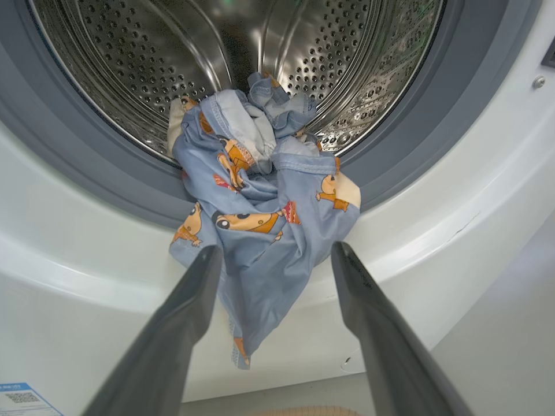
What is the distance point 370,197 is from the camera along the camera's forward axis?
0.23 meters

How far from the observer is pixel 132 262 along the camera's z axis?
227mm

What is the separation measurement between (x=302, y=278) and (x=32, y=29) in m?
0.24

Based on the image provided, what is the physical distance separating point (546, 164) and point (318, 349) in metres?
0.30

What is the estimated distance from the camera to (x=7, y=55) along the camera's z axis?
146mm

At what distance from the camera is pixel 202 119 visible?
0.25 meters

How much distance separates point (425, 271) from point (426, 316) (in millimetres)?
107

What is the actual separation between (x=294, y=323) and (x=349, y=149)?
19.1 centimetres

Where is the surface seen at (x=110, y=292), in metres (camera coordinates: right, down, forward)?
(-0.133, 0.068, 0.231)

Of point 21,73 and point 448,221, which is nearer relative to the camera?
point 21,73

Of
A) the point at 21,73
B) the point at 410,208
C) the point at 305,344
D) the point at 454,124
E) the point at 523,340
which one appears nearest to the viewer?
the point at 21,73

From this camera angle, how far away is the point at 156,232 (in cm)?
21.4

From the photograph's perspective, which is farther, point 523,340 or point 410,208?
point 523,340

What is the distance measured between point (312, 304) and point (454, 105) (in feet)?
0.68

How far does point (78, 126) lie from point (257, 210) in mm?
140

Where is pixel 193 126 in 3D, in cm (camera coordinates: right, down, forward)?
(-7.2, -7.1, 24.8)

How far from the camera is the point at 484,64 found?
0.577 feet

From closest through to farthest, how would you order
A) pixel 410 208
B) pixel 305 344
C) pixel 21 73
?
pixel 21 73, pixel 410 208, pixel 305 344

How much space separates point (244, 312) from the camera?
0.21 meters

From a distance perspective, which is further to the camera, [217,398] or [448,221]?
[217,398]

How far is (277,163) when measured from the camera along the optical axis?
0.23 m

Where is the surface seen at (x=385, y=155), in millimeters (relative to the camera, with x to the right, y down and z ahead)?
(94, -46, 247)

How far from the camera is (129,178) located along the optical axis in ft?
0.69
